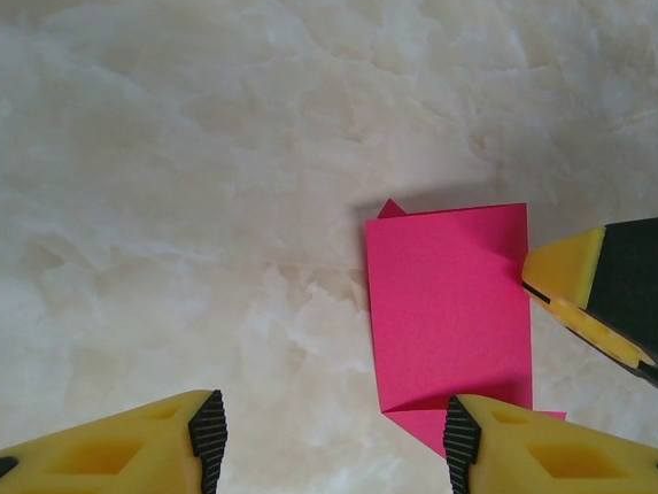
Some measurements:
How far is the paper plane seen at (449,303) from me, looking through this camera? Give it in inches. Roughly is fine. 9 inches
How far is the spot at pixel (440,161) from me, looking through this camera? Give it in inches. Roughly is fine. 10 inches
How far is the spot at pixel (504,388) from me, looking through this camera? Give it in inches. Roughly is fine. 9 inches
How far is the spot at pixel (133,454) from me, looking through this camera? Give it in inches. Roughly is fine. 3 inches
